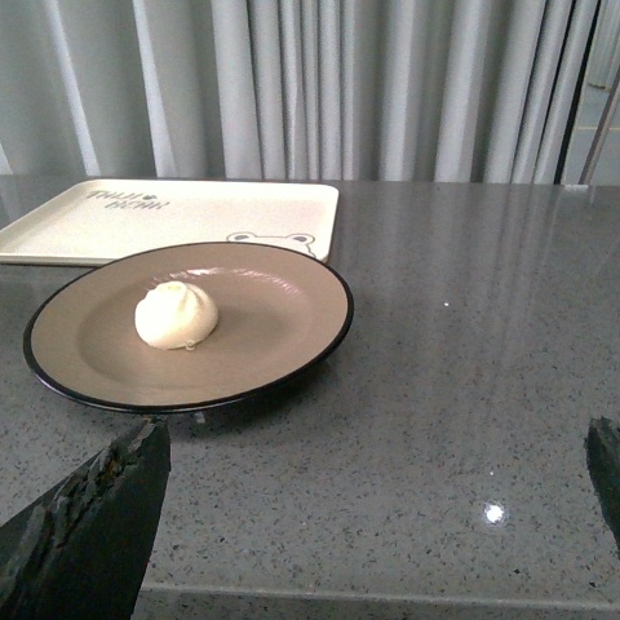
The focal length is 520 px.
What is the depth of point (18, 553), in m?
0.06
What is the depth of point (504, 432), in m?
0.33
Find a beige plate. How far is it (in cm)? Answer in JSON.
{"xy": [287, 306], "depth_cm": 40.5}
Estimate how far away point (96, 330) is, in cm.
36.9
